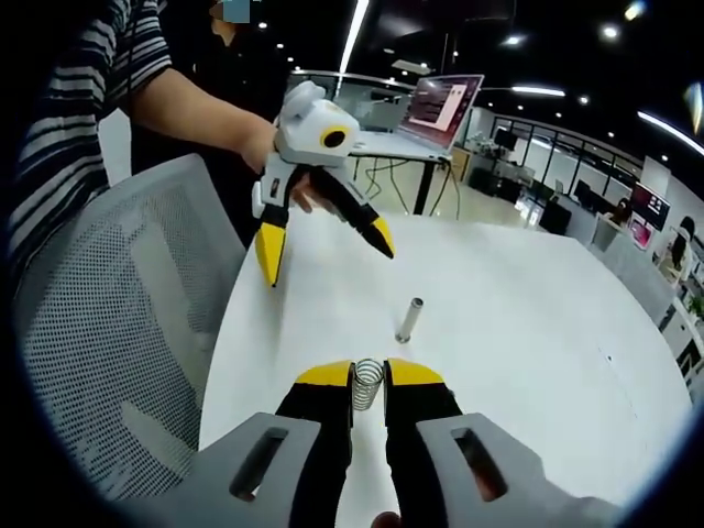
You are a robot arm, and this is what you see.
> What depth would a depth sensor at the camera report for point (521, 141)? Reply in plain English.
It's about 3982mm away.
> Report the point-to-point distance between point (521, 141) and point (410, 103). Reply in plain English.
5379mm
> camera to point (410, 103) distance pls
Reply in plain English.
Maybe 683mm.
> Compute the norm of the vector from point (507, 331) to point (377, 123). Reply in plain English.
Roughly 5356mm in a straight line.
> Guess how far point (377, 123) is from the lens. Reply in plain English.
It's about 4576mm away.
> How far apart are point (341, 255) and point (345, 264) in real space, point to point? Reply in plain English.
Around 24mm.
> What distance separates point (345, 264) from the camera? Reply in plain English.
About 348mm.
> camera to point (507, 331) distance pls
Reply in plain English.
About 268mm.
